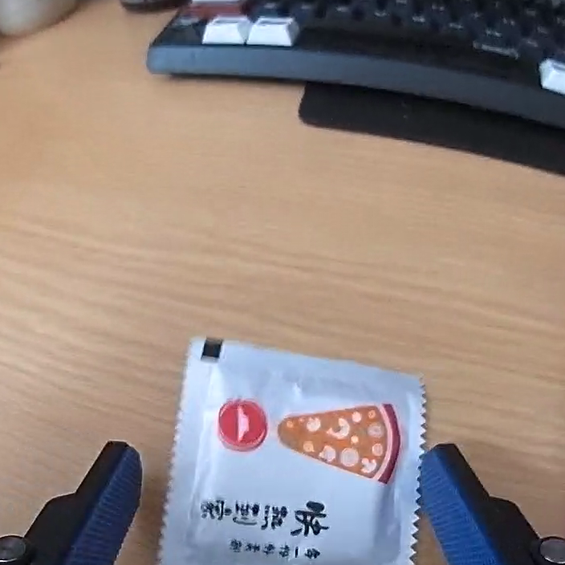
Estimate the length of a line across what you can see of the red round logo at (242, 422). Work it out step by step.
Actual span ≈ 1.3 cm
Opposite edges: (242, 400), (242, 450)
Span in pixels = 450 − 400 = 50 px
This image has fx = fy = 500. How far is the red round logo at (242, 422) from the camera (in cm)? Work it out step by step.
Distance from the camera = focal length × actual span / span in pixels = 500 × 1.3 / 50 = 13.0 cm
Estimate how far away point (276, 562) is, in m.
0.112
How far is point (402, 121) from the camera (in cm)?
19.7
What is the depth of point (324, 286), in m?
0.157
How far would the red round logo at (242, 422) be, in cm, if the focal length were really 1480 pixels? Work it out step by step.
Distance from the camera = focal length × actual span / span in pixels = 1480 × 1.3 / 50 = 38.5 cm
